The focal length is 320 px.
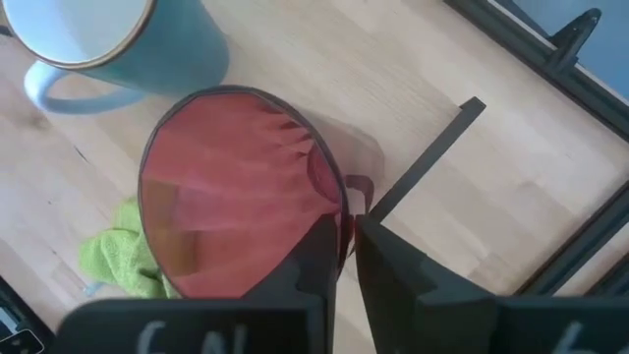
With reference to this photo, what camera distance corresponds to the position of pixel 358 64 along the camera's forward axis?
0.878 feet

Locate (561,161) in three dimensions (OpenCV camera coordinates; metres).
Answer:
(0.297, -0.019, 0.378)

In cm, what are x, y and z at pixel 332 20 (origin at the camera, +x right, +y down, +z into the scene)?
(1.6, -13.5, 27.2)

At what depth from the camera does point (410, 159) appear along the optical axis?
26.0cm

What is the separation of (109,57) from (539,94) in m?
0.44

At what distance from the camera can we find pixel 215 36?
0.25 meters

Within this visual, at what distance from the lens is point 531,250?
38.1 centimetres

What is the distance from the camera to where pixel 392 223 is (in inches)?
15.94

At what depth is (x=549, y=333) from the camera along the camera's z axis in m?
0.03

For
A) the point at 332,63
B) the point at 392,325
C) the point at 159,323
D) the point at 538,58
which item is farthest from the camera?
the point at 538,58

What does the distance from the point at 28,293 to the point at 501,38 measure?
0.74m

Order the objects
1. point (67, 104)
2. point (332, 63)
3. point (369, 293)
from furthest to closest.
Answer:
point (332, 63) > point (67, 104) > point (369, 293)

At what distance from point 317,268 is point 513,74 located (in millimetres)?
427

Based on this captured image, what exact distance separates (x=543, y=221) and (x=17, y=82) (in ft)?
2.49

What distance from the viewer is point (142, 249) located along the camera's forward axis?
0.40 meters

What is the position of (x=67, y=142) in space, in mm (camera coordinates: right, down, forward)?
(-364, -52, 467)

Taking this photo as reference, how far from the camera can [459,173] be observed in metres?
0.39

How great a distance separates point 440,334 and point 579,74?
1.505 ft

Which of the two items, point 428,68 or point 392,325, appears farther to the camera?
point 428,68

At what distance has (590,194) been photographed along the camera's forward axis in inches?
14.68

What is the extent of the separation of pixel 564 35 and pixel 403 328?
45.9cm

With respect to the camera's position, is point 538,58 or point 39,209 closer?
point 538,58

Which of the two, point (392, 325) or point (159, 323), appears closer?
point (159, 323)
